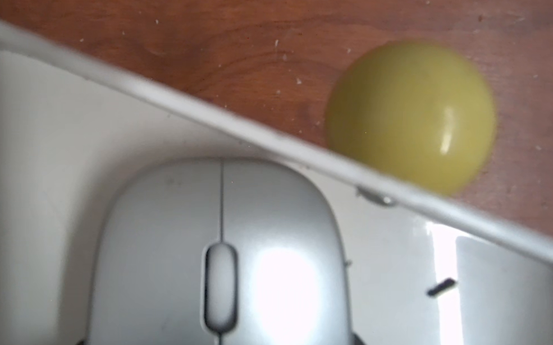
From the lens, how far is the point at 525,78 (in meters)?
0.162

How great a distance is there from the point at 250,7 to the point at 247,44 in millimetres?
14

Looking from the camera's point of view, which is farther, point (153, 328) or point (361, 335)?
point (361, 335)

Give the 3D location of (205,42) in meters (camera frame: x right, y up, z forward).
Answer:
(-0.030, 0.050, 0.150)

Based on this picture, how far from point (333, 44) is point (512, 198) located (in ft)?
0.306

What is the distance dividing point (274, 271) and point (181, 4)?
4.41 inches

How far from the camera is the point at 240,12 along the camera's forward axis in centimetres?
14.8

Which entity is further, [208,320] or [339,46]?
[339,46]

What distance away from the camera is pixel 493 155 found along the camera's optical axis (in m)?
0.167

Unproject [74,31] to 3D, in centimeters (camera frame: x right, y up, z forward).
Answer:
(-8.6, 5.6, 14.5)

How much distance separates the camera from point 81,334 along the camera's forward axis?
114 mm

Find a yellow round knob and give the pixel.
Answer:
(411, 115)

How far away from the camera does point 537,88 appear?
6.44 inches

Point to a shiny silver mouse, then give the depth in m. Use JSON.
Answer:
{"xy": [222, 300], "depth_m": 0.080}

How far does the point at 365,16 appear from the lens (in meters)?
0.152

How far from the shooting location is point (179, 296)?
0.078 m

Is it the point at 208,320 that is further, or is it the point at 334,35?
the point at 334,35

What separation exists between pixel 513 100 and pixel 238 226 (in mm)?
135

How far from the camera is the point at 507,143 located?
6.56 inches
